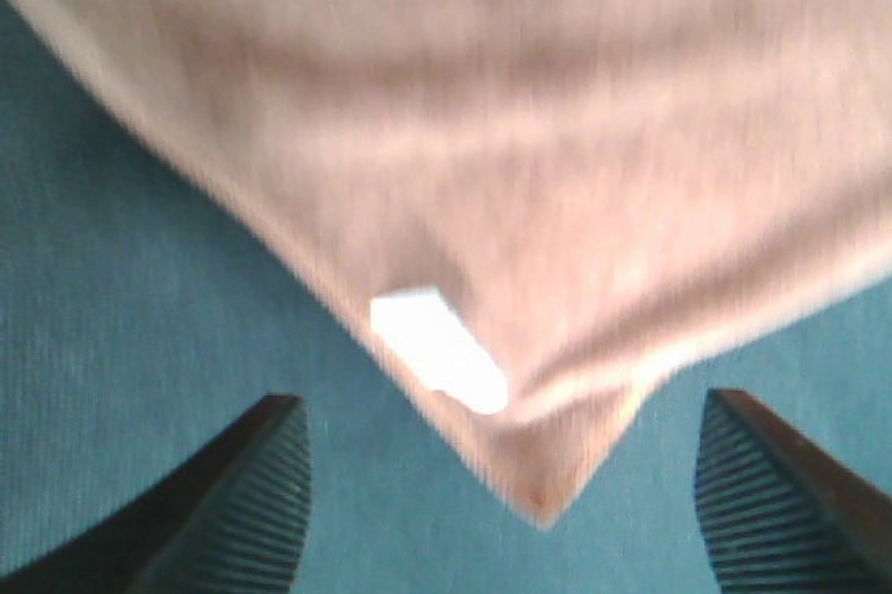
the small white tag width (real) - 1.8 cm
depth of the blue cloth - 18.9 cm
